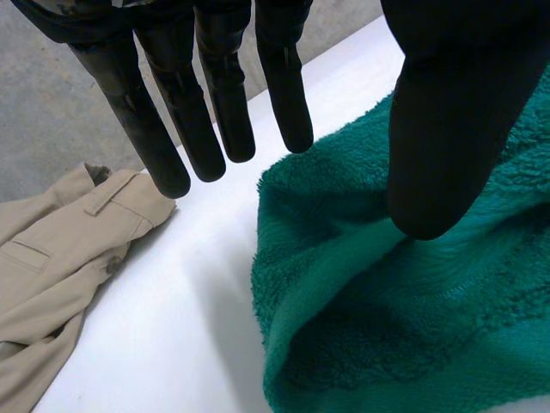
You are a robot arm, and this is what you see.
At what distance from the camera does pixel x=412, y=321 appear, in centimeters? 13.3 cm.
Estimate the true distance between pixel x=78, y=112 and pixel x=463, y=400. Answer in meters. 0.600 m.
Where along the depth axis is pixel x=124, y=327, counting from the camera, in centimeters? 22.6 cm.
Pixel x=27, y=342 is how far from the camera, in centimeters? 22.6 cm.
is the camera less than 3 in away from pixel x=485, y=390 No.
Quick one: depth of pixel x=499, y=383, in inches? 4.3 in.
